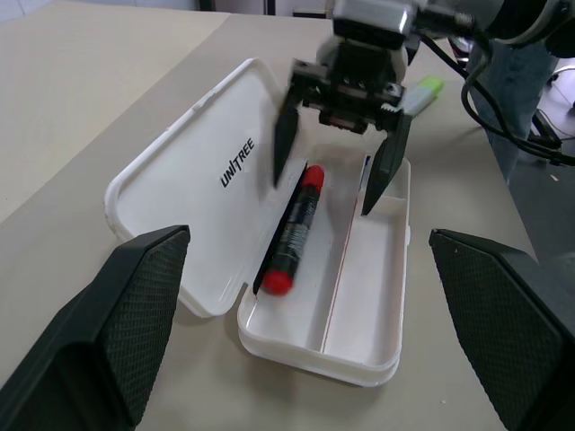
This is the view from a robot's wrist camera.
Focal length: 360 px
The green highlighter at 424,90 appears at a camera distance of 0.399 meters.
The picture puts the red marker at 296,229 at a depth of 0.228 meters.
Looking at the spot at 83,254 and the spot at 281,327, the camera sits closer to the spot at 281,327.
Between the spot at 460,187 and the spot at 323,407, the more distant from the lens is the spot at 460,187.
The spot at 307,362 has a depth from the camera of 0.170 meters.
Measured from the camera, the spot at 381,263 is 0.221 meters away.
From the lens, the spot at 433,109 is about 0.391 meters away.
